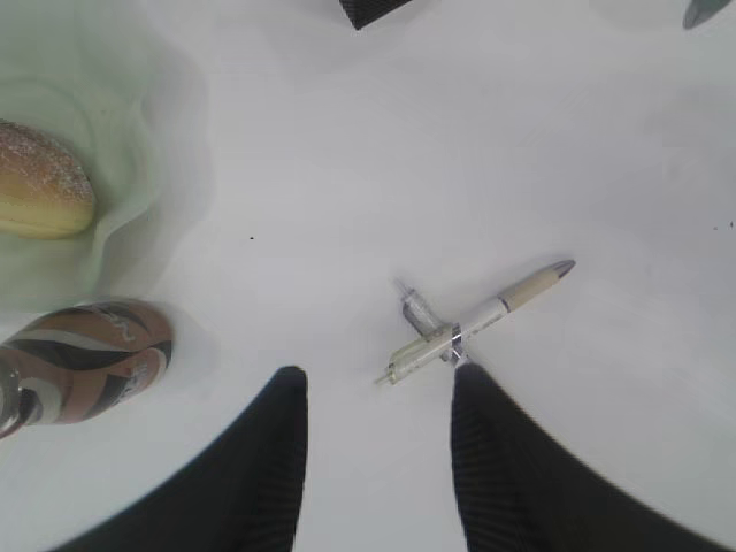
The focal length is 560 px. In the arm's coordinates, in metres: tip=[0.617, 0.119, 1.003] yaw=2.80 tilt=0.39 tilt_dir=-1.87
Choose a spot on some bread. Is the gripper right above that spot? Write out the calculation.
Bread: pixel (47, 196)
Where the gripper would land: (379, 315)
Gap right in the picture ≈ -0.181 m
Gap up in the picture ≈ 0.067 m
Picture right, in the arm's axes = (cos(yaw), sin(yaw)) = (cos(2.80), sin(2.80)) = (-0.942, 0.335)
Picture up, in the arm's axes = (-sin(yaw), cos(yaw)) = (-0.335, -0.942)
Move = gap right * picture right + gap up * picture up = -0.181 * (-0.942, 0.335) + 0.067 * (-0.335, -0.942) = (0.148, -0.124) m
Target = tip + move = (0.617, 0.119) + (0.148, -0.124) = (0.765, -0.005) m
Distance to move = sqrt(0.148^2 + (-0.124)^2) = 0.193 m
Lined up (within 0.02 m)? 0.193 >= 0.02, so no
